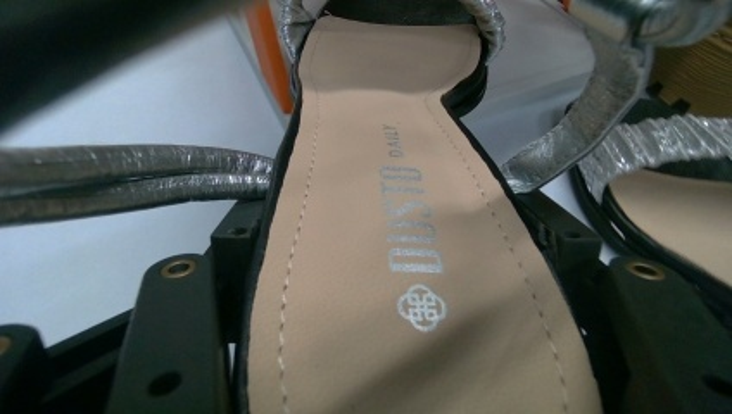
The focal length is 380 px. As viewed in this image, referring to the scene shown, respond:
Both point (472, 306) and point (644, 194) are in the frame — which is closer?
point (472, 306)

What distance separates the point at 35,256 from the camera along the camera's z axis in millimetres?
150

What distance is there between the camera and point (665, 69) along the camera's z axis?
0.766 feet

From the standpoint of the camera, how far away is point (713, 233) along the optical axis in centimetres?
16.5

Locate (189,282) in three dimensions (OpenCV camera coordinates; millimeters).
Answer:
(-32, 14, 67)

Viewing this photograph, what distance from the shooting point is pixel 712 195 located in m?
0.178

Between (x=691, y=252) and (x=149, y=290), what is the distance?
19.8cm

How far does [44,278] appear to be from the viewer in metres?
0.145

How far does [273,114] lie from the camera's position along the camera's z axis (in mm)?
206

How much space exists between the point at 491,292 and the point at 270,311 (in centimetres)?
3.8

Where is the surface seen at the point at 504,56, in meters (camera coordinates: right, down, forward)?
(0.092, -0.099, 0.244)

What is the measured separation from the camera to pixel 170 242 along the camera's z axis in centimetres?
15.8

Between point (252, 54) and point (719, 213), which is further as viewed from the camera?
point (252, 54)

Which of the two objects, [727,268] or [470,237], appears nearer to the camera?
[470,237]

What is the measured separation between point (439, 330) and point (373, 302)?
0.038ft

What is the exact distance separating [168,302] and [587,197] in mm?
185

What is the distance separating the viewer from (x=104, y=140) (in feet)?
0.614

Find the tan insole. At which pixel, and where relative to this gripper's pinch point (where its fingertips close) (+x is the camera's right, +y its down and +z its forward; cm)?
(397, 259), offset (-0.4, 0.3, -4.2)
